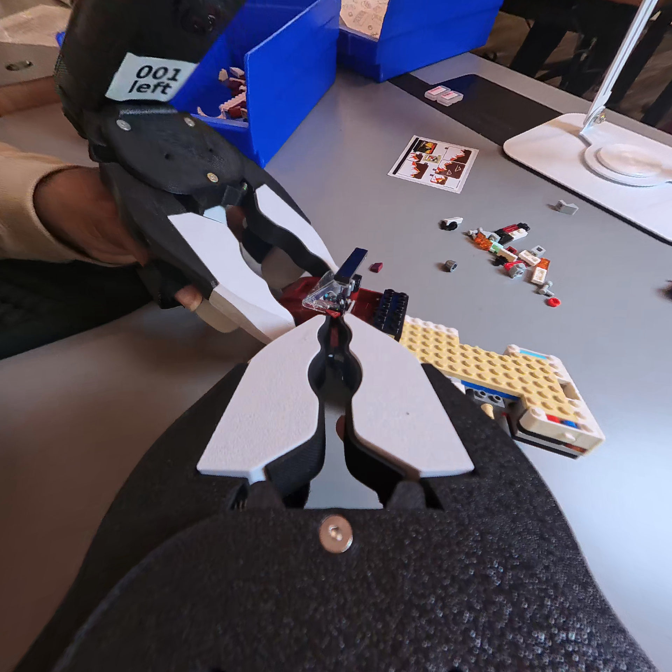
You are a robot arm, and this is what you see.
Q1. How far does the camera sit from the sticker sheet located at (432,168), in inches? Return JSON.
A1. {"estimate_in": 13.0}

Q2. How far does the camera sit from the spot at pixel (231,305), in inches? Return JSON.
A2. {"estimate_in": 5.5}

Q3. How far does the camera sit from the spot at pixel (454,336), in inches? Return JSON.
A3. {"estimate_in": 6.9}

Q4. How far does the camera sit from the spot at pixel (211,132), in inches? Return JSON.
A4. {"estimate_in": 6.8}

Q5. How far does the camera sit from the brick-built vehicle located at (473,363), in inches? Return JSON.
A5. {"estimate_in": 6.2}

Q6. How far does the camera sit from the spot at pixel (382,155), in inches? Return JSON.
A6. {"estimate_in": 13.6}

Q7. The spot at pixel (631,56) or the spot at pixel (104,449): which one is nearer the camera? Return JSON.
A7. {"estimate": "spot at pixel (104,449)"}

